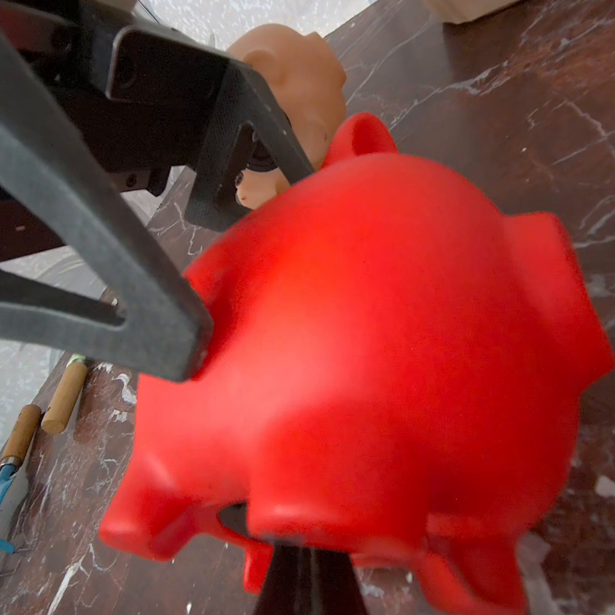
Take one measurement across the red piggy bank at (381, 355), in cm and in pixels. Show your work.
Actual size ≈ 7.9 cm
Opposite edges: (313, 546), (449, 170)
Apparent size = √((449 − 313)² + (546 − 170)²) = 400 px
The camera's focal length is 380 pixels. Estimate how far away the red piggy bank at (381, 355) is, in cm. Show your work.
Depth = focal length × actual size ÷ apparent size = 380 × 7.9 ÷ 400 = 7.5 cm
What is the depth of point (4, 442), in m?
0.60
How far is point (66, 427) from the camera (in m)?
0.40
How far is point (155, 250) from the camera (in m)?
0.07
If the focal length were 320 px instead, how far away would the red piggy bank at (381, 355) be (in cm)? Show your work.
Depth = focal length × actual size ÷ apparent size = 320 × 7.9 ÷ 400 = 6.3 cm
